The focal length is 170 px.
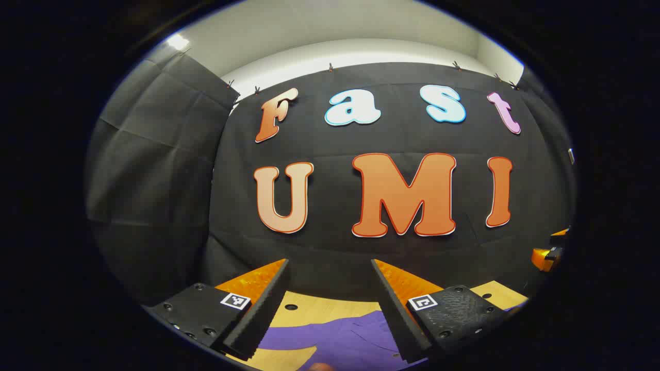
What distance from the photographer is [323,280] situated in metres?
0.614

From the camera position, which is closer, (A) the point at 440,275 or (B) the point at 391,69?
(A) the point at 440,275

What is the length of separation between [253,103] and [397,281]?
3.882 feet

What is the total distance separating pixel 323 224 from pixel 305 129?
47.4cm

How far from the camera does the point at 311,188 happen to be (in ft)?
2.086

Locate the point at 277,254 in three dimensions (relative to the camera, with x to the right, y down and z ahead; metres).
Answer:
(-0.239, 0.339, 0.670)

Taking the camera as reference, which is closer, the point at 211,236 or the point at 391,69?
the point at 391,69

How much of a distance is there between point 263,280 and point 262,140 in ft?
2.725

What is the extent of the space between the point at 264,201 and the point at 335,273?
477 mm

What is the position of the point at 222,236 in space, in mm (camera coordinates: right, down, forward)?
(-596, 303, 743)

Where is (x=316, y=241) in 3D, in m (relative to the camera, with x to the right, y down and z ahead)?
(-0.050, 0.234, 0.615)

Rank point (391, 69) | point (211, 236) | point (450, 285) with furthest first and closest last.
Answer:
point (211, 236)
point (391, 69)
point (450, 285)

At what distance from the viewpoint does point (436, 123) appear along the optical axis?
483 mm

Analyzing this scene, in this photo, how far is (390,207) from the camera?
0.516 m

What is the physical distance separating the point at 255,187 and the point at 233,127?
1.684 feet

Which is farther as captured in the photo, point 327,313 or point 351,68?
point 351,68

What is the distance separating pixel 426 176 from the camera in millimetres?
477

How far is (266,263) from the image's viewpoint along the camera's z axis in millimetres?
681

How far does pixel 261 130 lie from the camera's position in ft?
2.614

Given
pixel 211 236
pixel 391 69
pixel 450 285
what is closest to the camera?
pixel 450 285

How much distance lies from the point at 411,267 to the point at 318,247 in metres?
0.370

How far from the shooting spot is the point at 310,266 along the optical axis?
2.054 ft

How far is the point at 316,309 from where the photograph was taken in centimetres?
53.2
